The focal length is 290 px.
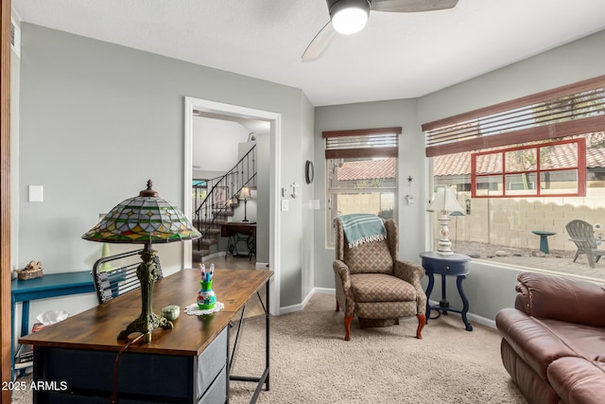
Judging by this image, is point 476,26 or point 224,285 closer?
point 224,285

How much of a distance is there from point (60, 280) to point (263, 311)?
1974 mm

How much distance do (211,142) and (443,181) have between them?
19.1ft

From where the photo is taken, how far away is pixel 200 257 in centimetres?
539

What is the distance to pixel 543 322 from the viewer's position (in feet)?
6.26

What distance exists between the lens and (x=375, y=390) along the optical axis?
6.50 feet

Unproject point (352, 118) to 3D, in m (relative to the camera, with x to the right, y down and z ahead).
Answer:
(0.68, -1.13, 4.00)

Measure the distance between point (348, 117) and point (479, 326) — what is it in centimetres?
288

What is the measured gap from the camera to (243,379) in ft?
6.57

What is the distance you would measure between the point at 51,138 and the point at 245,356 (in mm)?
2303

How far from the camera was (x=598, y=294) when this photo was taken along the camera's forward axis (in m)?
1.92

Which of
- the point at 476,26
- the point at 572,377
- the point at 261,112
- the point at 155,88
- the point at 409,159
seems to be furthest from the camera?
the point at 409,159

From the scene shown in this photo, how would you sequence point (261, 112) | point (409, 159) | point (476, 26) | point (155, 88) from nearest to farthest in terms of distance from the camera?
point (476, 26)
point (155, 88)
point (261, 112)
point (409, 159)

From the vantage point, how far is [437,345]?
259 cm

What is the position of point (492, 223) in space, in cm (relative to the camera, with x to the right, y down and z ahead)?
(206, 24, 319)

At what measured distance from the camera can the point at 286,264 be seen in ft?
11.2

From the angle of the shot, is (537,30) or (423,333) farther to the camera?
(423,333)

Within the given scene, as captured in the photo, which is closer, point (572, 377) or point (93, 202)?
point (572, 377)

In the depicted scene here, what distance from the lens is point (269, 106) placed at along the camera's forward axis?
3.29 metres

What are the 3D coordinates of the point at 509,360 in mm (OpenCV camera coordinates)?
(1416, 1088, 2014)

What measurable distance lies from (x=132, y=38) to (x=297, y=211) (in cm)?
226

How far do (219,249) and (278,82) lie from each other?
471cm

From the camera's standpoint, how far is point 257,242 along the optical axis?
5.48 meters
